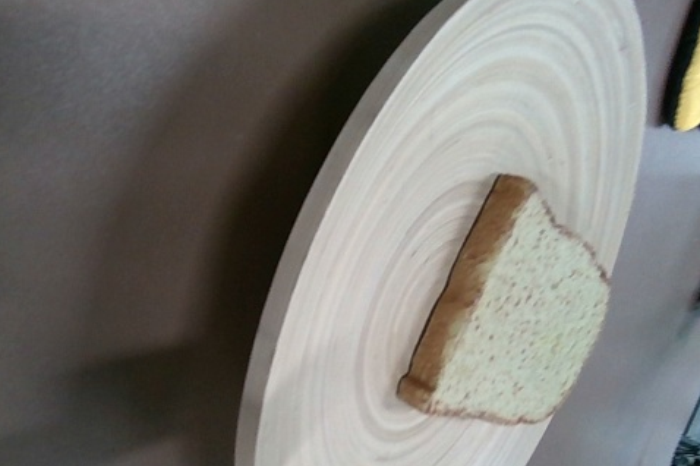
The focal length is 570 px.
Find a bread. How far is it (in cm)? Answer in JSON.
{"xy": [519, 314], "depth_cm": 29.4}
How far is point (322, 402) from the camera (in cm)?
22.4
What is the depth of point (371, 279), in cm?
22.3
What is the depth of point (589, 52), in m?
0.247
